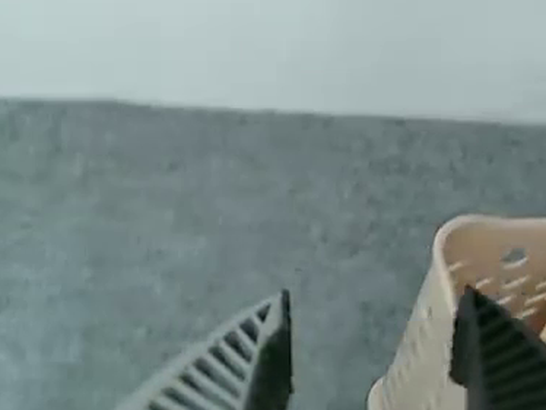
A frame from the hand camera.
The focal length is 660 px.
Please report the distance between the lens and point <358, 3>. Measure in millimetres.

In this image, the depth of point <358, 3> is roughly 383 mm.

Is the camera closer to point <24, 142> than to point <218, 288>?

nope

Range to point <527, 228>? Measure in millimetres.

Measured from the camera, point <527, 228> is 221 mm away.

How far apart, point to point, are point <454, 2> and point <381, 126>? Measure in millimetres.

Point <454, 2> and point <381, 126> are 102 mm apart.

